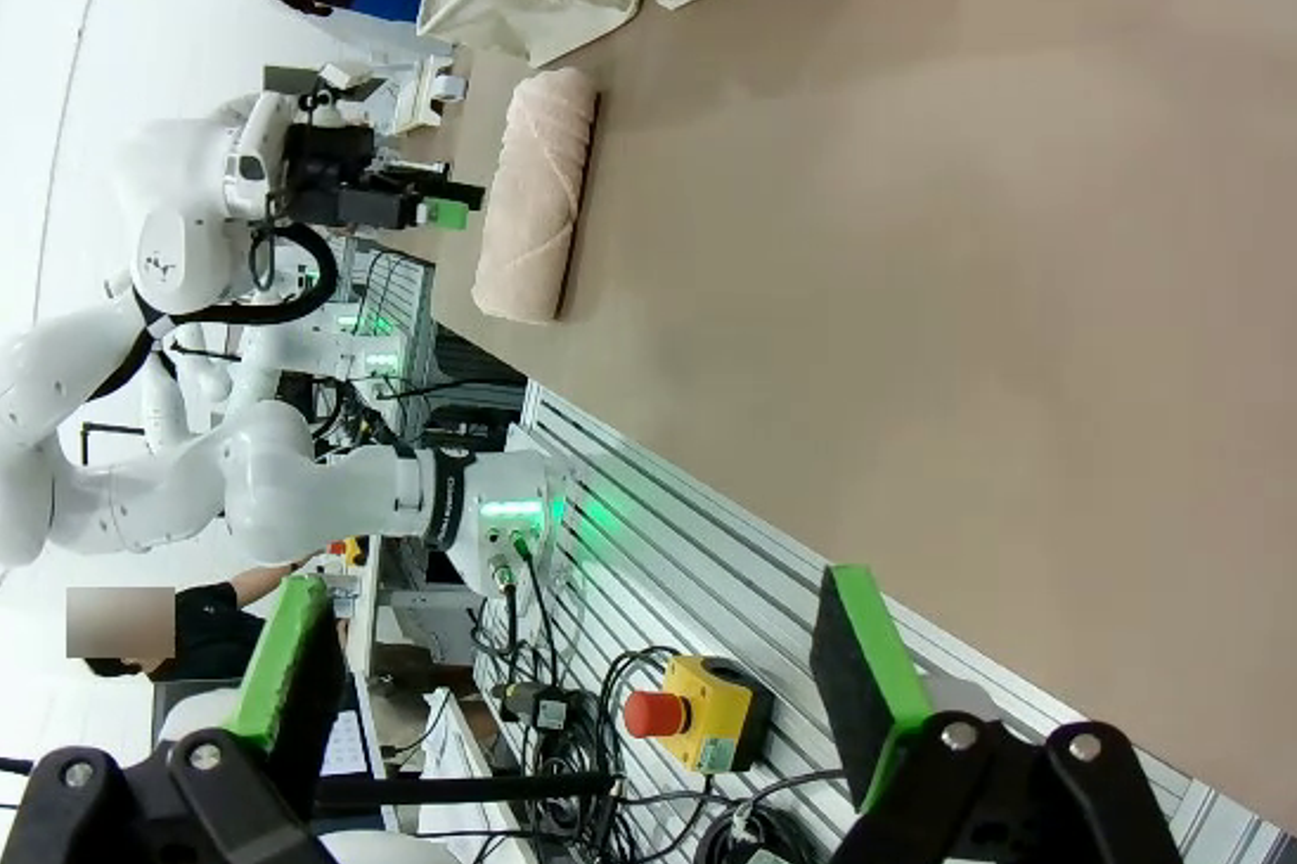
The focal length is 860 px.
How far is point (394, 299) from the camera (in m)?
2.32
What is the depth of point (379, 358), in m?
2.06
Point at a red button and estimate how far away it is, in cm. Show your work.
Pixel: (654, 713)
Opposite edges: (623, 714), (687, 714)
Size in pixels = 687 − 623 = 64 px
Physical size ≈ 4.9 cm
Distance from the camera = focal length × physical size / size in pixels = 860 × 4.9 / 64 = 65.8 cm
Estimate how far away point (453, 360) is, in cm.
209.9
